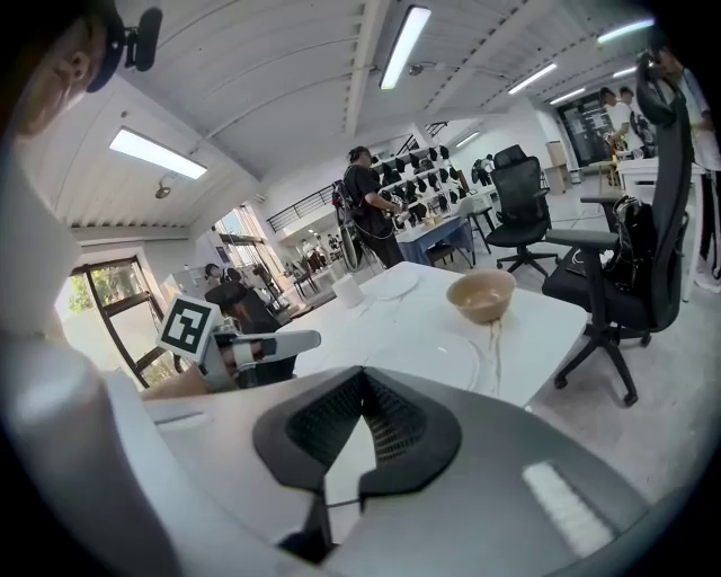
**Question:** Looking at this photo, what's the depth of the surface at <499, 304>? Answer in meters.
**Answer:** Approximately 0.204 m.

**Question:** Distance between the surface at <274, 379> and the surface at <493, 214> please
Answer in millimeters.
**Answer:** Approximately 3639 mm.

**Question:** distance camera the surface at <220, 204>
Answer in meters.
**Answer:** Approximately 2.523 m.

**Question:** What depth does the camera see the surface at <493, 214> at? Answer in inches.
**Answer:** Approximately 98.5 in.

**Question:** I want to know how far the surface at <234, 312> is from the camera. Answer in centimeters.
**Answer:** Approximately 109.0 cm.

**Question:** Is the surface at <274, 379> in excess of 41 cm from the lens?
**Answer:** No.

